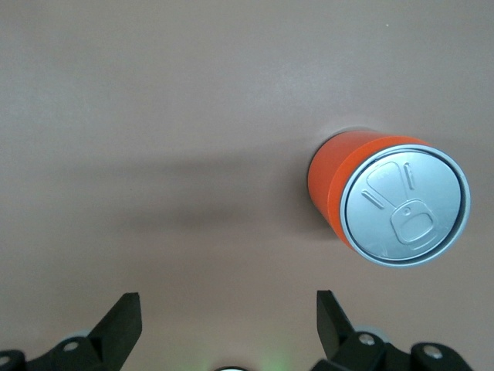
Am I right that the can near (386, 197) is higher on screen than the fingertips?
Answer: yes
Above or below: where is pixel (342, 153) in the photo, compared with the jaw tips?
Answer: above
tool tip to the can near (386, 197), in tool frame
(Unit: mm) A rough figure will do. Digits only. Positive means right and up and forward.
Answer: (187, 21, 215)
